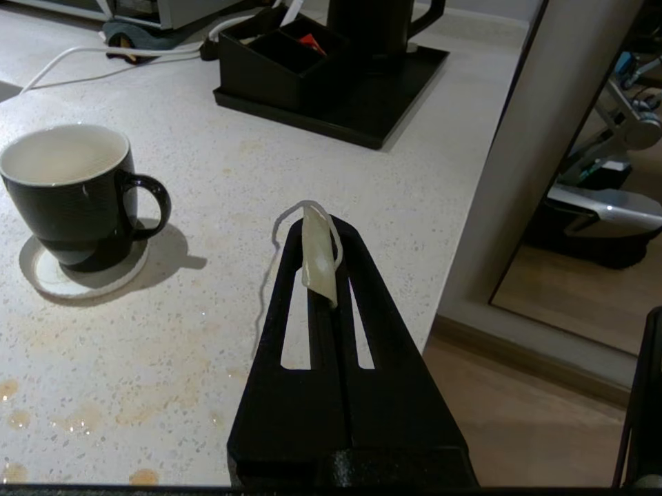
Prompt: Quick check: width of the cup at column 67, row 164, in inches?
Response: Width-wise, the cup at column 67, row 164 comes in at 4 inches.

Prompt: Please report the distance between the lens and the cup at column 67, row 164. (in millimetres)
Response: The camera is separated from the cup at column 67, row 164 by 334 millimetres.

